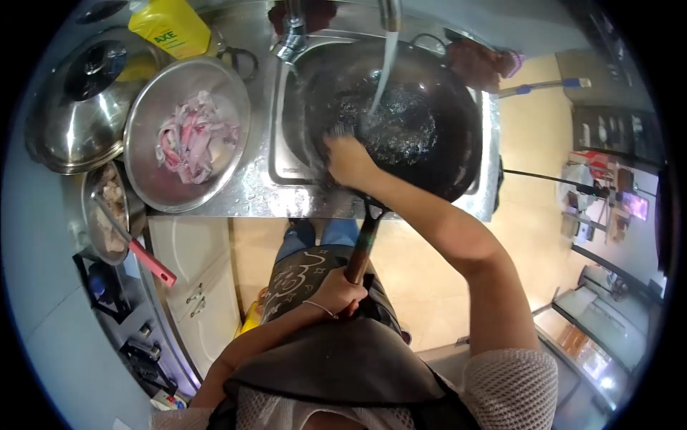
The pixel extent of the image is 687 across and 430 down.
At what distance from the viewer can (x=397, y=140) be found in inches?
18.38

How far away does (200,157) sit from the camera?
1.187 feet

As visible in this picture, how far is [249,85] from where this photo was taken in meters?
0.35

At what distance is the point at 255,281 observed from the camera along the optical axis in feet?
4.10

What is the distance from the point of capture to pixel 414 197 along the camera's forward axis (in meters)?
0.26

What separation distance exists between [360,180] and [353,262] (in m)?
0.14

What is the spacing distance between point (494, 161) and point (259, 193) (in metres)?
0.58

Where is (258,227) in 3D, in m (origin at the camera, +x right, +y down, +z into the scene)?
(-0.421, 0.035, 1.135)

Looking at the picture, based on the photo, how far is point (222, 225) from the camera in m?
0.97

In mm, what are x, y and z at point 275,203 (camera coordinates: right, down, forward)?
(-121, -33, 423)

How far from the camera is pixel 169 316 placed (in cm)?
47.2

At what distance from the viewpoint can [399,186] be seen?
10.65 inches

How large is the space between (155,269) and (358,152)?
16.09 inches

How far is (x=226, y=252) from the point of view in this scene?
3.269 feet

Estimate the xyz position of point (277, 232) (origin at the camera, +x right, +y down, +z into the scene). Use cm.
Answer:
(-31.8, 6.2, 114.8)
